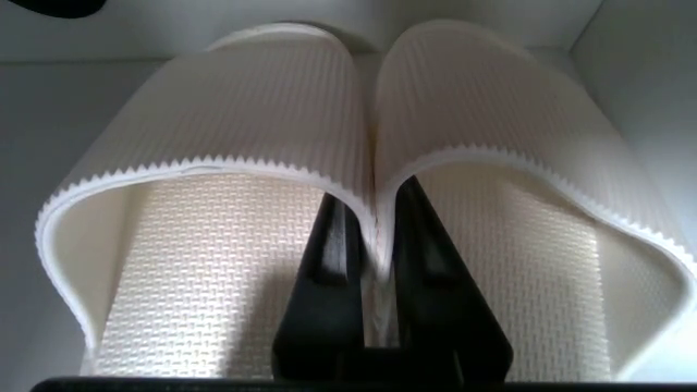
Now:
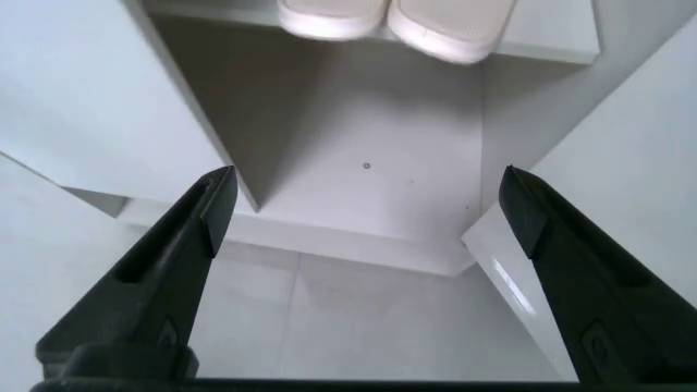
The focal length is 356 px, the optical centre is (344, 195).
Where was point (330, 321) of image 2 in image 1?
out of view
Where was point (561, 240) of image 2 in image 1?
on the gripper
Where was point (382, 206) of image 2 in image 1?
out of view
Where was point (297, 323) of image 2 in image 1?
out of view
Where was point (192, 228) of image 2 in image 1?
on the gripper
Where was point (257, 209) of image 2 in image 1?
out of view
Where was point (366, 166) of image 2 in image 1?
out of view
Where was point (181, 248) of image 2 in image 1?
on the gripper
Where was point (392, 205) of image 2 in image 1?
out of view
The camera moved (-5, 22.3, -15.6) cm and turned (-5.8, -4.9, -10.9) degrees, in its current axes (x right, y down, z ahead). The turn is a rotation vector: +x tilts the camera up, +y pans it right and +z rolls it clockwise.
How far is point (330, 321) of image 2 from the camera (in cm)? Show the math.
In image 1: out of view, so can't triangulate
Estimated depth ≈ 51.0 cm
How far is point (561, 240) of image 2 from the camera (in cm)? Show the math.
In image 1: it moves with the camera, so can't triangulate
Estimated depth ≈ 9.1 cm
